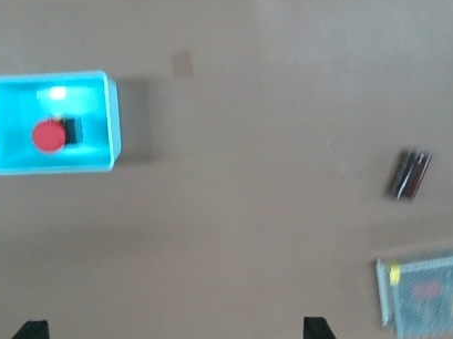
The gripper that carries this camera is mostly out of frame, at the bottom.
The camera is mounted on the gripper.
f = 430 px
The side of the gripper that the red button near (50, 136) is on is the left.
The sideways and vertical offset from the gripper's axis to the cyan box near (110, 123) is 10 centimetres left and 8 centimetres up.
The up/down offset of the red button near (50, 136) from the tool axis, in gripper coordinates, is 7 centimetres up.
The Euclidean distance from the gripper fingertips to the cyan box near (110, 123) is 36 centimetres.
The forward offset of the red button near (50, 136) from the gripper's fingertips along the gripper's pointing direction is 33 centimetres.
